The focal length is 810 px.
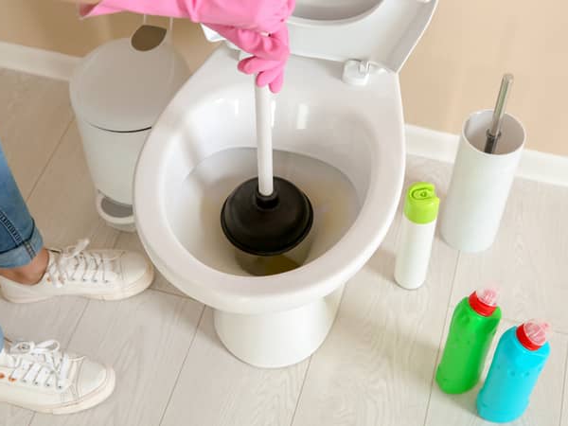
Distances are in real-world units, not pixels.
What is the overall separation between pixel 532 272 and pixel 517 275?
1.1 inches

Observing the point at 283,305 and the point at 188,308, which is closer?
the point at 283,305

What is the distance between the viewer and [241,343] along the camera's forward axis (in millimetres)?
1349

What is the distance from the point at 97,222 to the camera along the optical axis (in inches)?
61.6

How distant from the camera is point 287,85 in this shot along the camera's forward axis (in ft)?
3.94

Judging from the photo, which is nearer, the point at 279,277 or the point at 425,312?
the point at 279,277

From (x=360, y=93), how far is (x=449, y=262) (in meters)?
0.45

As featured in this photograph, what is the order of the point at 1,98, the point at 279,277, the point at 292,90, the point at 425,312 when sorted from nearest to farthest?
the point at 279,277, the point at 292,90, the point at 425,312, the point at 1,98

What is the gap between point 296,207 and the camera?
1.21m

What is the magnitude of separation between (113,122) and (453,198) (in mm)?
597

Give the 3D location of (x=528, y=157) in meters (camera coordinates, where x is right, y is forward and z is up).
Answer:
(0.46, 1.55, 0.10)

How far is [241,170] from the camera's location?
1294 mm

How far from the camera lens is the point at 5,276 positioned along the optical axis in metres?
1.41

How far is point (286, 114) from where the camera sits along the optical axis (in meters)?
1.22

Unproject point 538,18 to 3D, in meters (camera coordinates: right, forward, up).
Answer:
(0.40, 1.31, 0.31)

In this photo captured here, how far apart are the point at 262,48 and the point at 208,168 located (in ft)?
1.13

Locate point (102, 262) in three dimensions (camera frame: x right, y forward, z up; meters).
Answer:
(-0.32, 1.44, -0.09)

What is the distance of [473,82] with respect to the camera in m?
1.45

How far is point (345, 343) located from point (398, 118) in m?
0.44

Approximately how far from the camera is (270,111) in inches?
43.0

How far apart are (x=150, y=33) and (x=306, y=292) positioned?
2.02ft

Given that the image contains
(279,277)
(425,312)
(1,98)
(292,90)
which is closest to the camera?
(279,277)
